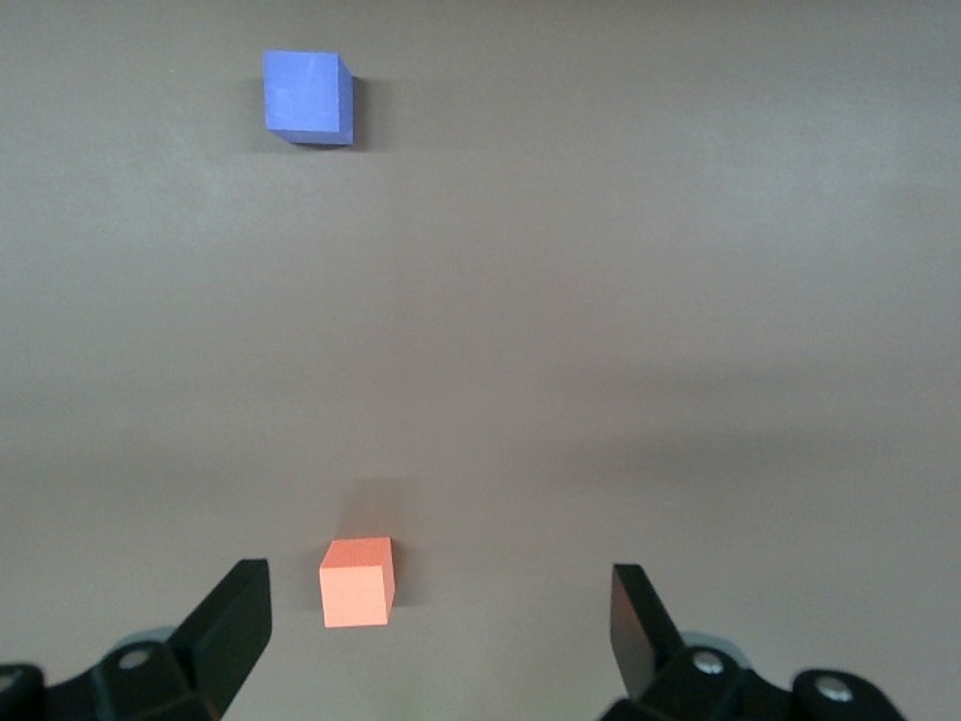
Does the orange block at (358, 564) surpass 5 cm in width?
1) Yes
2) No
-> 1
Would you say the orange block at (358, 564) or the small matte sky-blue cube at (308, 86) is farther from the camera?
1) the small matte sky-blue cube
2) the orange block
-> 2
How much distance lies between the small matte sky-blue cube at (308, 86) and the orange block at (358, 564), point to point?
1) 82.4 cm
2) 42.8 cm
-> 2
